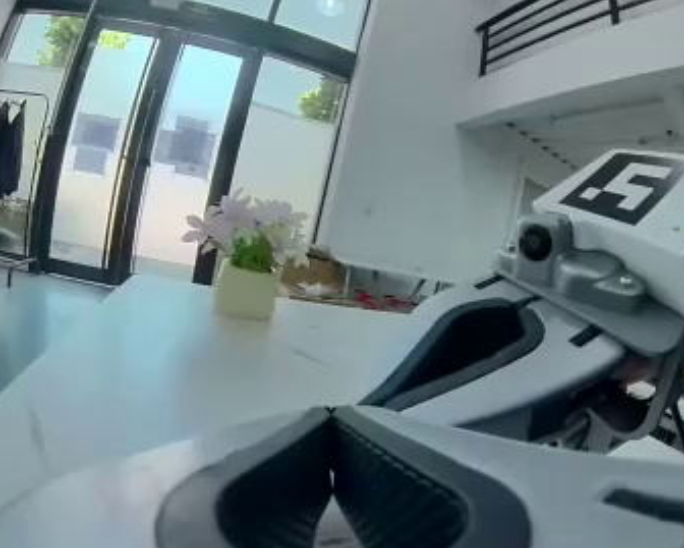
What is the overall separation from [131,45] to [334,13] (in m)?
2.062

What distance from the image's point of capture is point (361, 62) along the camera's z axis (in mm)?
2665

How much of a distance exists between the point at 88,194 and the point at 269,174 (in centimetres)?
169.6

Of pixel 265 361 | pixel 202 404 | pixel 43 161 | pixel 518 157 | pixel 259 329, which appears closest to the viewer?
pixel 202 404

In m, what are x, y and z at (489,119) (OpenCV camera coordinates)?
(1.529, -1.568, 2.787)

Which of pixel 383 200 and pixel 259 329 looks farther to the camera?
pixel 383 200

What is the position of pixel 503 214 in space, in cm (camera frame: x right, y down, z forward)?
(197.1, -70.1, 348.3)

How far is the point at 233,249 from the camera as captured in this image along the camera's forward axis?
454 mm

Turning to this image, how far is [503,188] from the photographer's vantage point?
11.189ft

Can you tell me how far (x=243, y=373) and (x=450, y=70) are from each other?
146.15 inches

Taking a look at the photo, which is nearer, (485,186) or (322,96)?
(322,96)

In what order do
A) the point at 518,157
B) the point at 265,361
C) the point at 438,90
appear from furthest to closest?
the point at 518,157 > the point at 438,90 > the point at 265,361

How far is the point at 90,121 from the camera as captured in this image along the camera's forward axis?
6.820 ft

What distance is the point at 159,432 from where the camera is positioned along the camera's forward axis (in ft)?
0.628

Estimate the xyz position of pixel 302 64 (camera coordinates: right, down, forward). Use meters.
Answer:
(-0.371, -2.054, 2.619)

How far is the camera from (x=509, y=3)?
8.434ft

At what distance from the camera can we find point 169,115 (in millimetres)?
2329

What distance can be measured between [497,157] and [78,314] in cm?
436.1

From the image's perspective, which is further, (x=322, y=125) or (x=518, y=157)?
(x=518, y=157)

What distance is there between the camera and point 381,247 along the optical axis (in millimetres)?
3000

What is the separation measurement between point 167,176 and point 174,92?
2.576 ft

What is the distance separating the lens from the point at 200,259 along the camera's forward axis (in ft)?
8.546

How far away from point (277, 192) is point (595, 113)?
3.198 m
